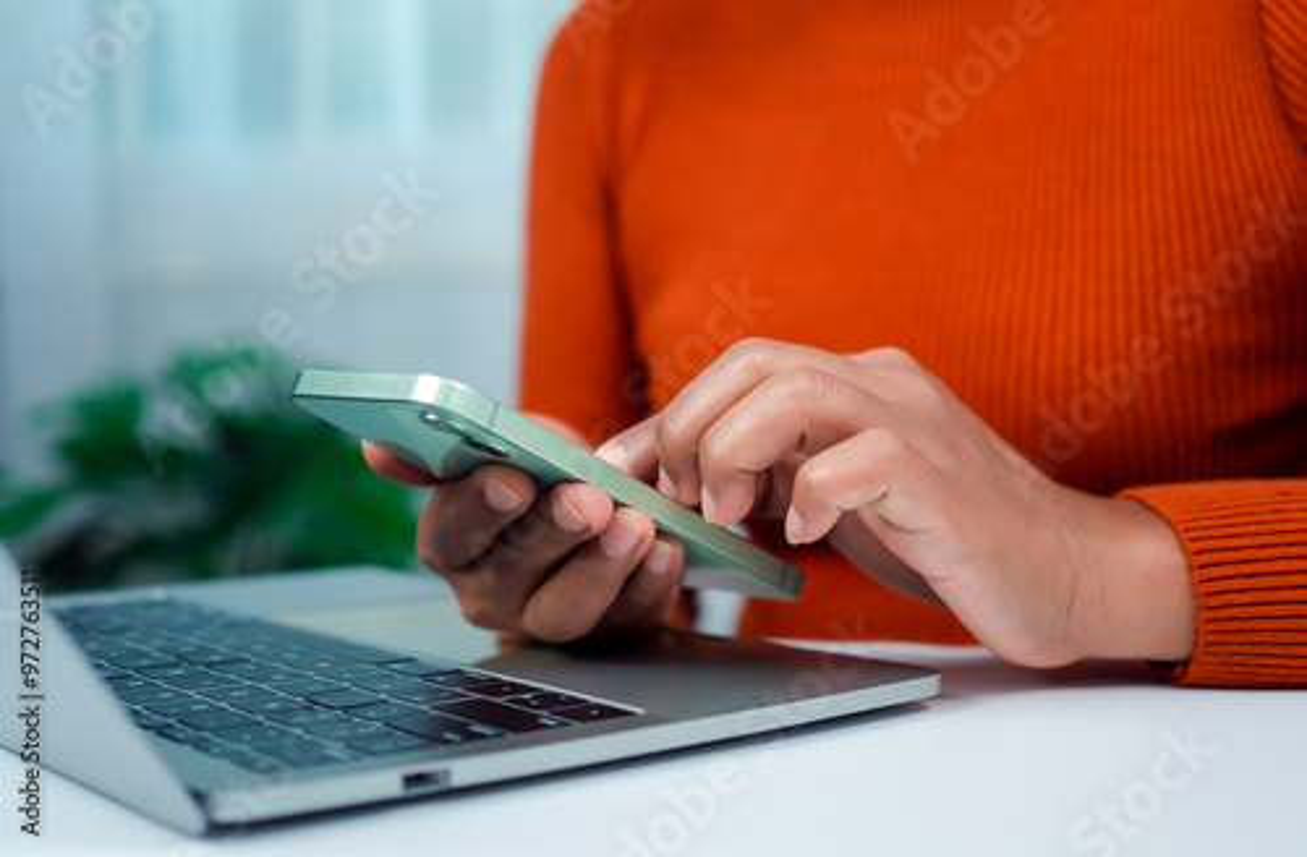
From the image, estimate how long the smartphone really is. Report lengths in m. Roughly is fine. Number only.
0.15

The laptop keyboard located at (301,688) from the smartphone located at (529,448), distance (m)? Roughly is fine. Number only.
0.09

